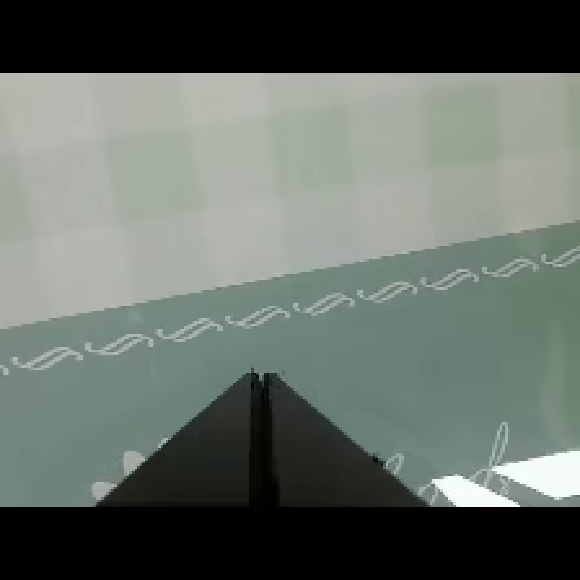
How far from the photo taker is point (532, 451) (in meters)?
0.36

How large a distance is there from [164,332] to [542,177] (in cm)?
21.8

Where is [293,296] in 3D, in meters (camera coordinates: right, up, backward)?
(0.012, 0.002, -0.324)

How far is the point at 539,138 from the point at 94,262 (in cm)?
24.1

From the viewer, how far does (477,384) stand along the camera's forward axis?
35.1cm

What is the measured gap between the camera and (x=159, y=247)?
1.007 ft

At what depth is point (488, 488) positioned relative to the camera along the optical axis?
36.3 centimetres

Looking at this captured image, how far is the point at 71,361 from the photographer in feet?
1.01

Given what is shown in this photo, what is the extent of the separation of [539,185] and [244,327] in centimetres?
17.7

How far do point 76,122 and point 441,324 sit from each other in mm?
214

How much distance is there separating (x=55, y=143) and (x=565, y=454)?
33.0 centimetres

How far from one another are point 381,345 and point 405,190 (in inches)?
3.29

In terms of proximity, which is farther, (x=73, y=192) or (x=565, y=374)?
(x=565, y=374)

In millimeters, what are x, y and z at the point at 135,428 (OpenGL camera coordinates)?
(-69, -66, -319)

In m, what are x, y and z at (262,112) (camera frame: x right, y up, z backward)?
(-0.004, 0.092, -0.304)

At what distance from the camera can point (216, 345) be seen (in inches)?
12.62

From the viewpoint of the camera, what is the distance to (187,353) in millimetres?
319

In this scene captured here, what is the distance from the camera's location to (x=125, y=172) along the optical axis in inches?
11.70

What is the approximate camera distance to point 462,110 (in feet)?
1.05
